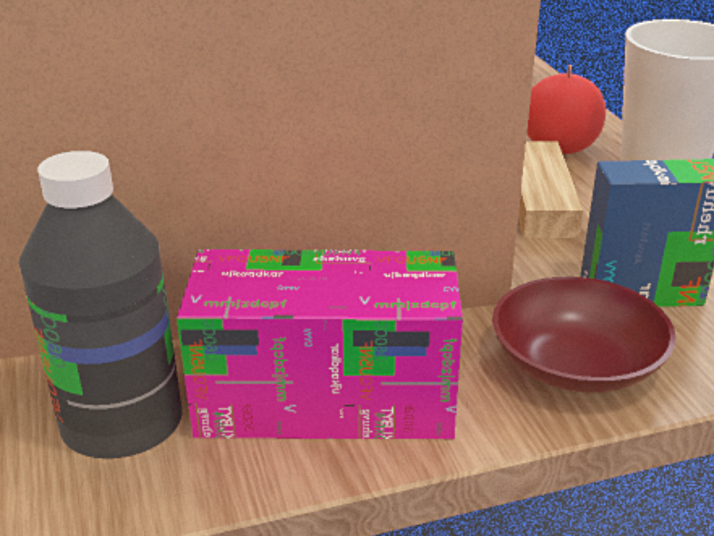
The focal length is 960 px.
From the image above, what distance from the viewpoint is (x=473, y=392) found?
51.9 cm

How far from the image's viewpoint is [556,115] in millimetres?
741

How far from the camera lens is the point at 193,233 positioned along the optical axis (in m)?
0.53

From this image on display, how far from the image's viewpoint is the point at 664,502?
1.27 m

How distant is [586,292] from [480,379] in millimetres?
93

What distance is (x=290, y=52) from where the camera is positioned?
48.6 cm

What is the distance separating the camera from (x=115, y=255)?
1.410 feet

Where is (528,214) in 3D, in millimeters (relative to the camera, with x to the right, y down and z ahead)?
(118, -37, 654)

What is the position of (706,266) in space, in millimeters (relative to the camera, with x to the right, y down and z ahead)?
(212, -1, 574)

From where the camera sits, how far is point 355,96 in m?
0.50

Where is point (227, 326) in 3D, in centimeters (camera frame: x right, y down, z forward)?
(-6.1, 2.8, 45.1)

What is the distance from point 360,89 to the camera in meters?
0.50

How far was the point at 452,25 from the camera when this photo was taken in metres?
0.49
